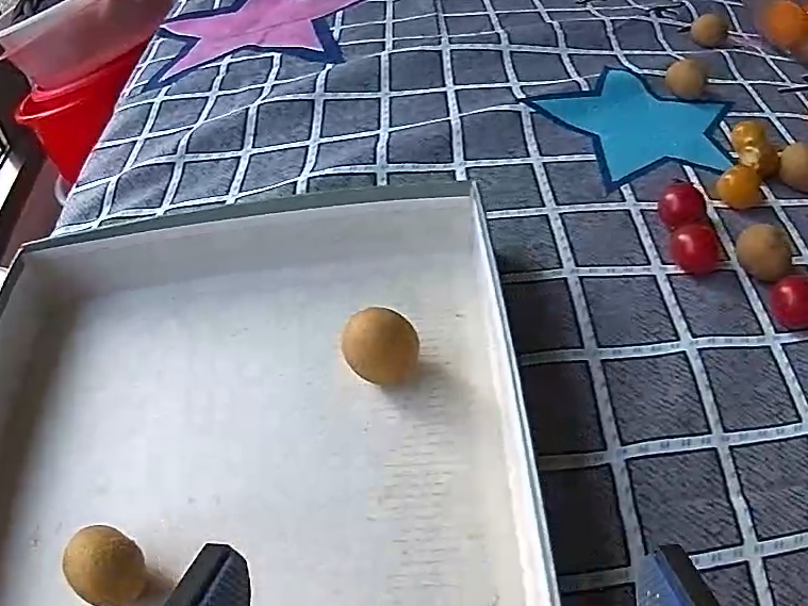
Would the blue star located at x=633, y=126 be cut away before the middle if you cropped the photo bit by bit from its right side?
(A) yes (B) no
A
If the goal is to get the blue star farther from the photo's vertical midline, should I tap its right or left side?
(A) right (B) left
B
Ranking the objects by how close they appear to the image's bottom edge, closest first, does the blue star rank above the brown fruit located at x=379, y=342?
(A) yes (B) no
B
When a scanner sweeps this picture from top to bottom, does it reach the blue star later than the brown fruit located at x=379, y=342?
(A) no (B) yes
A
